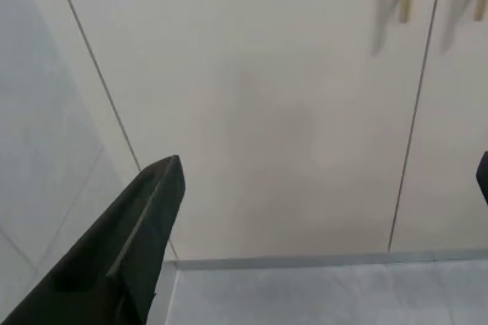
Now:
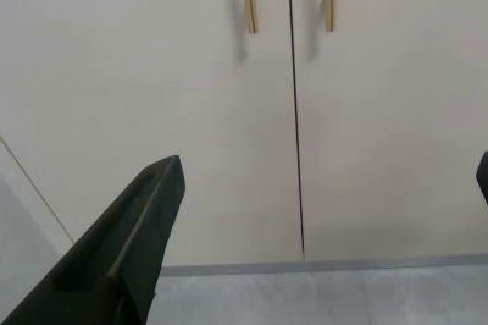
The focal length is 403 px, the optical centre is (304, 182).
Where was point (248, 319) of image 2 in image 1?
[329, 307]
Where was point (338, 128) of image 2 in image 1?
[453, 116]
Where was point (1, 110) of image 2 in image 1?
[131, 100]
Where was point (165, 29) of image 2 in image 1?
[312, 19]
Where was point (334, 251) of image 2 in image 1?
[419, 238]
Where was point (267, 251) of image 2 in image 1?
[355, 239]
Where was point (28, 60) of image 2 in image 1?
[171, 49]
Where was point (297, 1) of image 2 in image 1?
out of view
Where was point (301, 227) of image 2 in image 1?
[394, 215]
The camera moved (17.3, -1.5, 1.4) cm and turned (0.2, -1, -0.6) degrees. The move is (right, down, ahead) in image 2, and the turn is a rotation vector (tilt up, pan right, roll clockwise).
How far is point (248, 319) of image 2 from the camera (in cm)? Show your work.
Same point in image 1: (329, 307)
Lens distortion: small
Without the rotation = (329, 307) rotated by (-0.2, 1, 0.6) degrees = (335, 309)
Shift in x = 335 − 248 = 87 px
Pixels from centre = 335 − 304 = 31 px
Depth = (focal length × move right − pixels from centre × move ahead) ÷ shift = (403 × 17.3 − 31 × 1.4) ÷ 87 = (6971.9 − 43.4) ÷ 87 = 6928.5 ÷ 87 = 79.6 cm
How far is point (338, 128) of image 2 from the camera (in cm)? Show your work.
Same point in image 1: (453, 116)
Lens distortion: small
Without the rotation = (453, 116) rotated by (-0.2, 1, 0.6) degrees = (462, 119)
Shift in x = 462 − 338 = 124 px
Pixels from centre = 462 − 304 = 158 px
Depth = (focal length × move right − pixels from centre × move ahead) ÷ shift = (403 × 17.3 − 158 × 1.4) ÷ 124 = (6971.9 − 221.2) ÷ 124 = 6750.7 ÷ 124 = 54.4 cm
